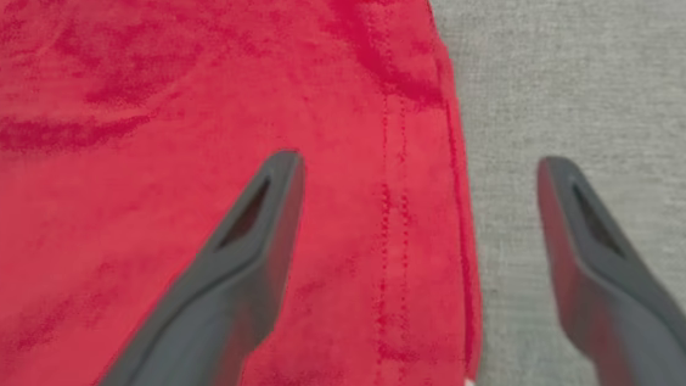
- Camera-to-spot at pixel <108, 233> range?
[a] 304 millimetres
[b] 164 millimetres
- b
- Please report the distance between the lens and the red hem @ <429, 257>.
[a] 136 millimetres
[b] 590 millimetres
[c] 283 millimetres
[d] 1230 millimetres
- a
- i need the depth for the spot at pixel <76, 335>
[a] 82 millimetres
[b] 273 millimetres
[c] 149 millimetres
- c
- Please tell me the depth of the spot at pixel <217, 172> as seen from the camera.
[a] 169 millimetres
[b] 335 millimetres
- a
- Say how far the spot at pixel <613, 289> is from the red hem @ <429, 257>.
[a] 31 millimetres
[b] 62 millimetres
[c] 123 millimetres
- b
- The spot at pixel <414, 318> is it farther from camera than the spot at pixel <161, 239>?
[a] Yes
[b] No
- b
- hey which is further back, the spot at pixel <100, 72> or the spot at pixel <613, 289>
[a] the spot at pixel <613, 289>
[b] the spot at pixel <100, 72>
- b
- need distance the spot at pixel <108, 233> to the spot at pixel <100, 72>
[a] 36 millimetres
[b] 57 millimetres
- b
